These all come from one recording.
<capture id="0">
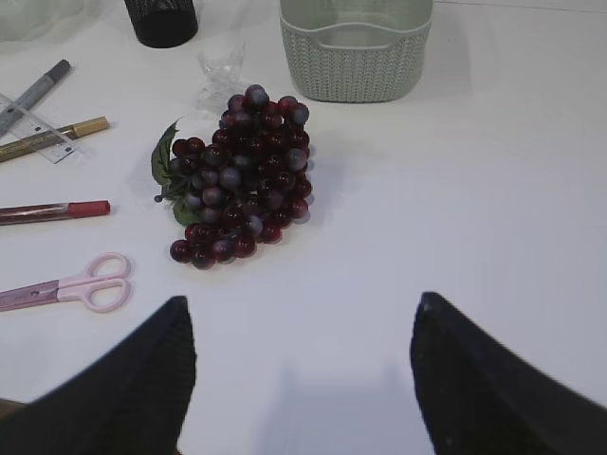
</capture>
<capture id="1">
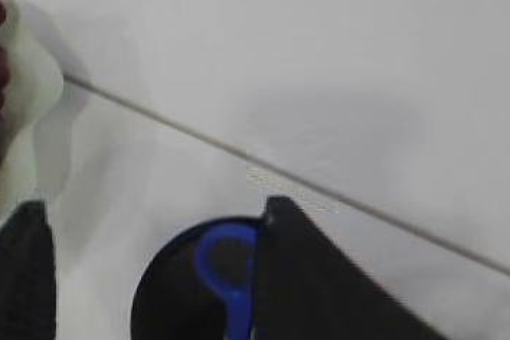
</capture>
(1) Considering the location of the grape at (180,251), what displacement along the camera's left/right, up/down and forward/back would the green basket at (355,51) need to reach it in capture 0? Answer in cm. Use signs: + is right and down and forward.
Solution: -15.0, 18.5, -6.3
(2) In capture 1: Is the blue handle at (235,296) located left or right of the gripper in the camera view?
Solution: right
